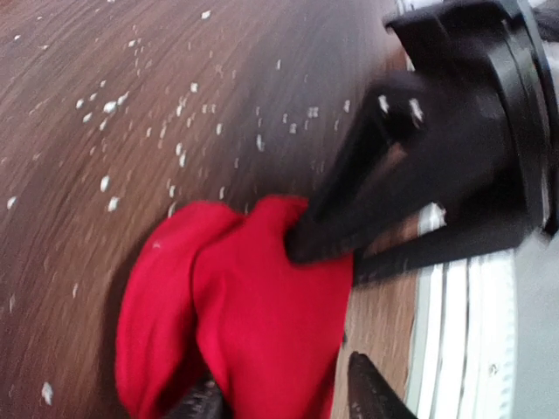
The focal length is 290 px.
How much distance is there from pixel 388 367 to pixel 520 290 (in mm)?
189

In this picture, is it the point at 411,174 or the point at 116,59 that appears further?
the point at 116,59

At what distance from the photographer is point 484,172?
6.8 cm

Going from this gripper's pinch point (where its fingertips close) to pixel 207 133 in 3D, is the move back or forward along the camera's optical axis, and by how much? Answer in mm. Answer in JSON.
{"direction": "forward", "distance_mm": 37}

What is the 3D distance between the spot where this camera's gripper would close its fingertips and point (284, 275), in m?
0.03

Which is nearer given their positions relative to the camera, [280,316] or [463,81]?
[463,81]

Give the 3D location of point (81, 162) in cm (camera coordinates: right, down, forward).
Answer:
(-8.4, -2.2, 9.9)

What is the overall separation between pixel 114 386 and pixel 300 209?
9.5cm

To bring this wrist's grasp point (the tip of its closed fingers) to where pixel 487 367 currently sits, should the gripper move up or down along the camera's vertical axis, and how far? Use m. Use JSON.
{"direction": "down", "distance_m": 0.054}

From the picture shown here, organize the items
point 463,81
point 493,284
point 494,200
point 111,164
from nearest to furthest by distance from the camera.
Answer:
point 463,81 < point 494,200 < point 111,164 < point 493,284

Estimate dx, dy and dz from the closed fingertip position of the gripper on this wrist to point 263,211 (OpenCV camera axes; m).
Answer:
(-0.010, -0.054, 0.014)

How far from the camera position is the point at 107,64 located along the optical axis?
4.67 inches

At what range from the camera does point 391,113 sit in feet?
0.32

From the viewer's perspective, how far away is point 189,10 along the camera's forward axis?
15.8 centimetres

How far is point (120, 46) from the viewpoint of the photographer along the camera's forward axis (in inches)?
4.93

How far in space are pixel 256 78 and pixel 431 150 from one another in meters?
0.12

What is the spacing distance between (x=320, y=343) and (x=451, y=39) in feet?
0.34

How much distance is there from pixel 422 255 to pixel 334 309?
3.4 cm

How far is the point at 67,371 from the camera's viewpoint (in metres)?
0.07

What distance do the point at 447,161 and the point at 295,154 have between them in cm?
9.1

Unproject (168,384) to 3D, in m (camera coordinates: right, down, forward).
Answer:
(-0.039, 0.054, 0.080)

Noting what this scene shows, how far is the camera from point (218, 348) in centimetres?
7.8

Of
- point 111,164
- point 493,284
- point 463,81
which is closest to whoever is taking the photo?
point 463,81

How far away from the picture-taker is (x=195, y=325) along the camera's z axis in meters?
0.09

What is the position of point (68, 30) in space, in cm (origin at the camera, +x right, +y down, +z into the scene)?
(-12.7, -10.8, 11.3)

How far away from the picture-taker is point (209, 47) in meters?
0.15
